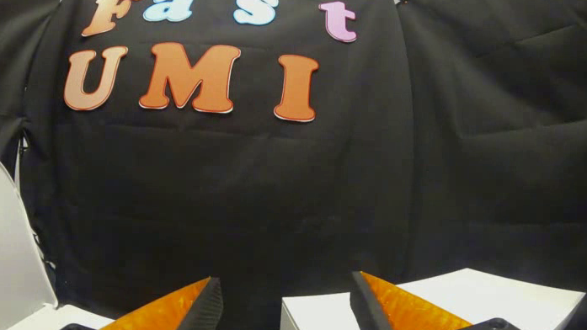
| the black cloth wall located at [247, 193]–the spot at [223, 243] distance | 24.9 centimeters |
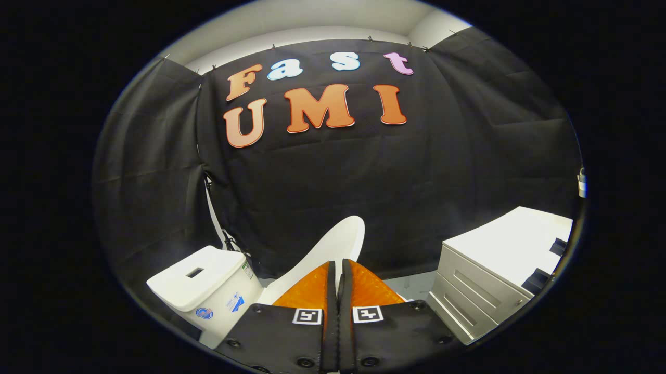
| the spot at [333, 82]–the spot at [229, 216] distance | 126.5 centimeters |
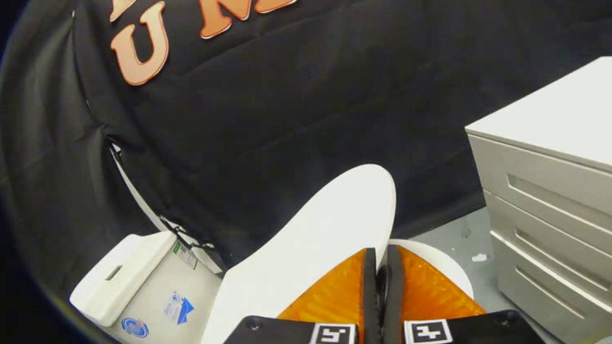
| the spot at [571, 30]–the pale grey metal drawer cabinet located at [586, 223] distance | 88.8 centimeters |
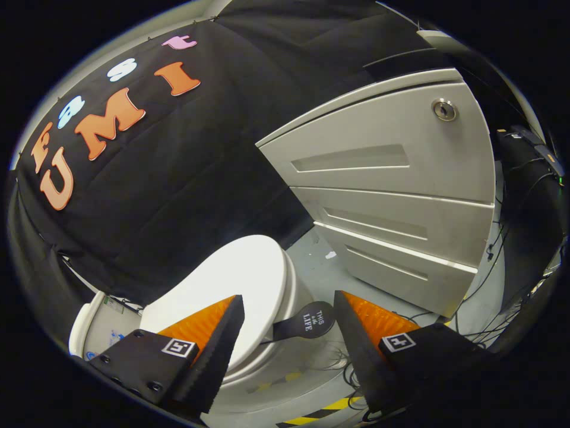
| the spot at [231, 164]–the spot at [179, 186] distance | 30.8 centimeters |
